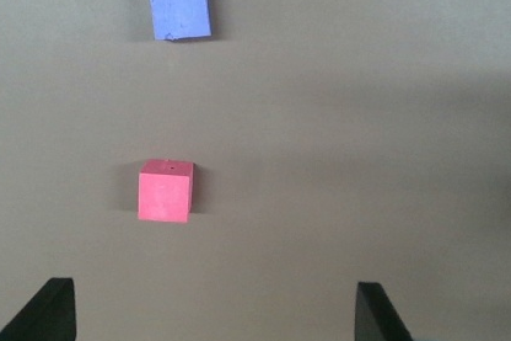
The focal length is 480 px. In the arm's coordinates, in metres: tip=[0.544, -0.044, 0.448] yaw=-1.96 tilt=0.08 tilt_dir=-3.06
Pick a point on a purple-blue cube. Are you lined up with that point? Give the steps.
Purple-blue cube: at (182, 11)
Where the gripper would land: (225, 121)
Offset right in the image ≈ -0.044 m
Offset up in the image ≈ 0.132 m
Image right, in the arm's axes = (cos(yaw), sin(yaw)) = (cos(-1.96), sin(-1.96)) = (-0.379, -0.925)
Image up, in the arm's axes = (-sin(yaw), cos(yaw)) = (0.925, -0.379)
Move = offset right · image right + offset up · image up = -0.044 · (-0.379, -0.925) + 0.132 · (0.925, -0.379) = (0.139, -0.009) m
Target = tip + move = (0.544, -0.044) + (0.139, -0.009) = (0.683, -0.053) m
Distance to move = √(0.139² + (-0.009)²) = 0.139 m
Lined up (within 0.02 m)? 0.139 ≥ 0.02, so no
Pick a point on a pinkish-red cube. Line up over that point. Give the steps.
Pinkish-red cube: at (166, 192)
Where the gripper would land: (225, 121)
Offset right in the image ≈ -0.072 m
Offset up in the image ≈ -0.076 m
Image right, in the arm's axes = (cos(yaw), sin(yaw)) = (cos(-1.96), sin(-1.96)) = (-0.379, -0.925)
Image up, in the arm's axes = (-sin(yaw), cos(yaw)) = (0.925, -0.379)
Move = offset right · image right + offset up · image up = -0.072 · (-0.379, -0.925) + (-0.076) · (0.925, -0.379) = (-0.043, 0.095) m
Target = tip + move = (0.544, -0.044) + (-0.043, 0.095) = (0.501, 0.051) m
Distance to move = √((-0.043)² + 0.095²) = 0.104 m
Lined up already (within 0.02 m)? 0.104 ≥ 0.02, so no
